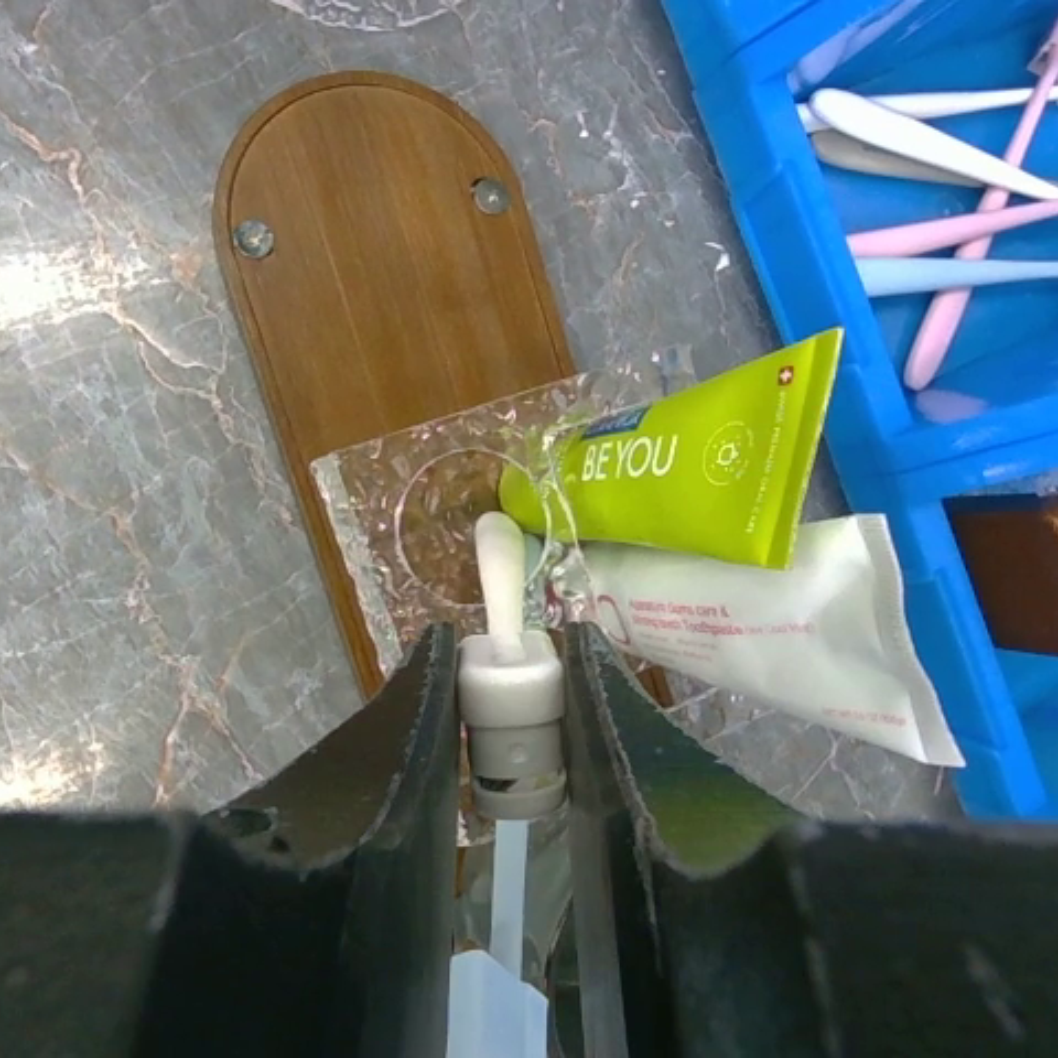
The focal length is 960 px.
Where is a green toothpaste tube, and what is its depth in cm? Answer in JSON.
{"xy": [697, 461], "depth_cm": 20.1}
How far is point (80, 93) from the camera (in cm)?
29.6
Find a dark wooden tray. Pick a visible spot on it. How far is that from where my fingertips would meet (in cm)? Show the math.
Where the fingertips would meet: pixel (514, 639), depth ≈ 15.0 cm
Dark wooden tray: pixel (371, 287), depth ≈ 30.1 cm
Forward = object depth - fingertip depth = 30.1 - 15.0 = 15.1 cm
Right of the fingertips ≈ -4.7 cm
Down from the fingertips ≈ -9.4 cm
Total distance = √(forward² + right² + down²) = √(15.1² + (-4.7)² + (-9.4)²) = 18.4 cm
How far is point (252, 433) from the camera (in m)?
0.31
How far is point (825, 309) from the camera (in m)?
0.33
